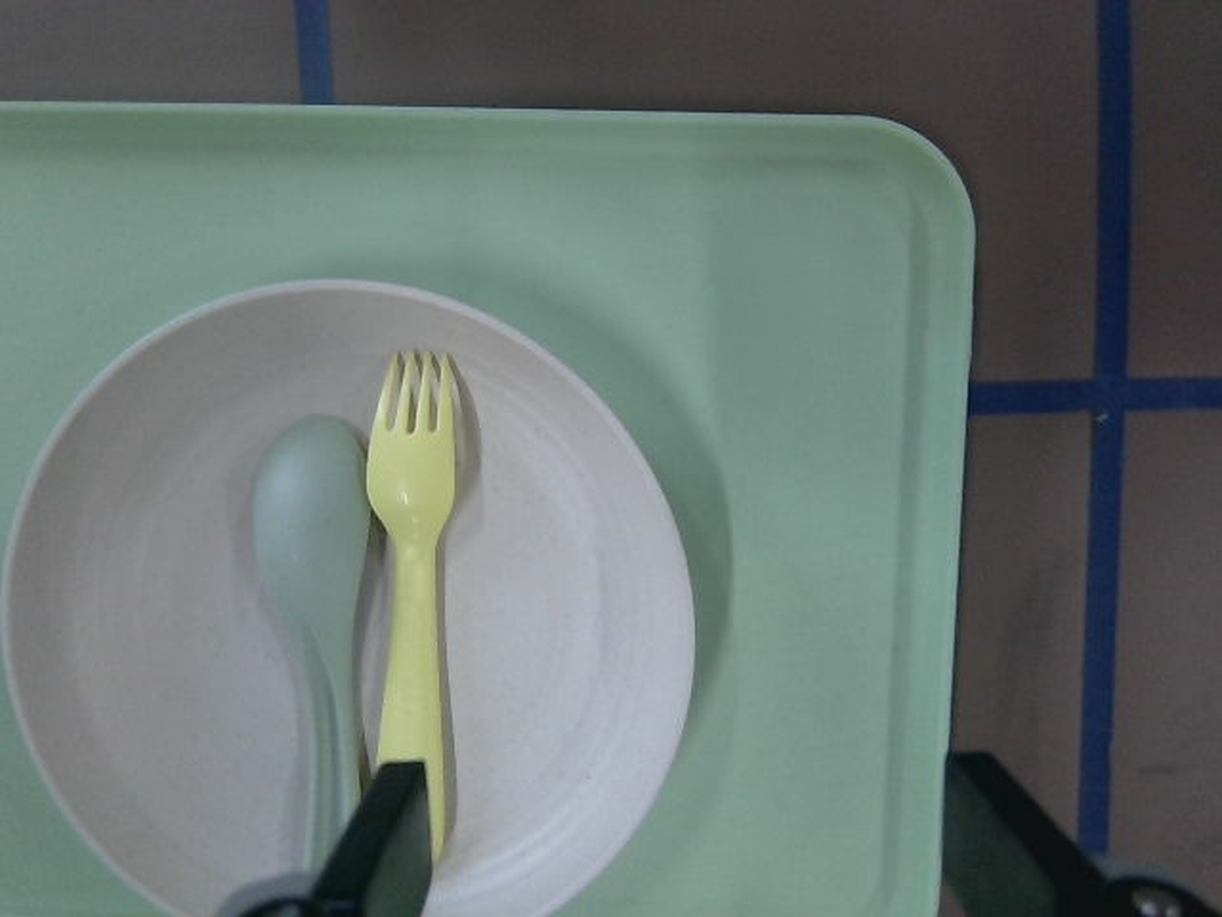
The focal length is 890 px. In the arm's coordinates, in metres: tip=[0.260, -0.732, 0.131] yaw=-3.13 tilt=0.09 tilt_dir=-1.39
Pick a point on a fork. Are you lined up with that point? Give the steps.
Fork: pixel (409, 469)
Going straight down, the gripper lands at: (663, 642)
Offset right in the picture ≈ -0.072 m
Offset up in the picture ≈ 0.056 m
Picture right, in the arm's axes = (cos(yaw), sin(yaw)) = (cos(-3.13), sin(-3.13)) = (-1.000, -0.012)
Picture up, in the arm's axes = (-sin(yaw), cos(yaw)) = (0.012, -1.000)
Move = offset right × picture right + offset up × picture up = -0.072 × (-1.000, -0.012) + 0.056 × (0.012, -1.000) = (0.073, -0.055) m
Target = tip + move = (0.260, -0.732) + (0.073, -0.055) = (0.333, -0.787) m
Distance to move = √(0.073² + (-0.055)²) = 0.091 m
Lined up (within 0.02 m)? 0.091 ≥ 0.02, so no
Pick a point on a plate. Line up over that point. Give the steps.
Plate: pixel (146, 648)
Going straight down, the gripper lands at: (663, 642)
Offset right in the picture ≈ -0.161 m
Offset up in the picture ≈ 0.002 m
Picture right, in the arm's axes = (cos(yaw), sin(yaw)) = (cos(-3.13), sin(-3.13)) = (-1.000, -0.012)
Picture up, in the arm's axes = (-sin(yaw), cos(yaw)) = (0.012, -1.000)
Move = offset right × picture right + offset up × picture up = -0.161 × (-1.000, -0.012) + 0.002 × (0.012, -1.000) = (0.161, 0.000) m
Target = tip + move = (0.260, -0.732) + (0.161, 0.000) = (0.421, -0.732) m
Distance to move = √(0.161² + 0.000²) = 0.161 m
Lined up before moving (within 0.02 m)? 0.161 ≥ 0.02, so no
